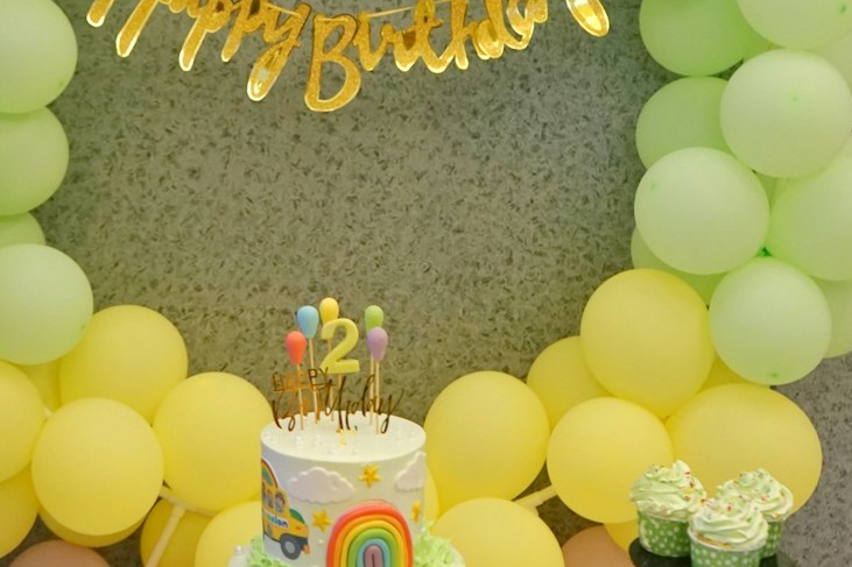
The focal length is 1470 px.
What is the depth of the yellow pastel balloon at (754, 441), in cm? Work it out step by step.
Opposite edges: (672, 446), (821, 446)
True size ≈ 26.7 cm
Size in the image = 821 - 672 = 149 px
Distance from the camera = focal length × true size / size in the image = 1470 × 26.7 / 149 = 263.4 cm
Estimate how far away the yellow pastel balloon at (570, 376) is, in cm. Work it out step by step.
Opposite edges: (545, 348), (577, 405)
True size ≈ 12.6 cm
Size in the image = √((577 - 545)² + (405 - 348)²) = 65 px
Distance from the camera = focal length × true size / size in the image = 1470 × 12.6 / 65 = 285.0 cm
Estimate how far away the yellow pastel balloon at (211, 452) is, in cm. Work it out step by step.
Opposite edges: (211, 372), (211, 515)
True size ≈ 26.4 cm
Size in the image = 515 - 372 = 143 px
Distance from the camera = focal length × true size / size in the image = 1470 × 26.4 / 143 = 271.4 cm
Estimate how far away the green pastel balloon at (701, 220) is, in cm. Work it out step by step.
Opposite edges: (633, 212), (769, 212)
True size ≈ 23.5 cm
Size in the image = 769 - 633 = 136 px
Distance from the camera = focal length × true size / size in the image = 1470 × 23.5 / 136 = 254.0 cm
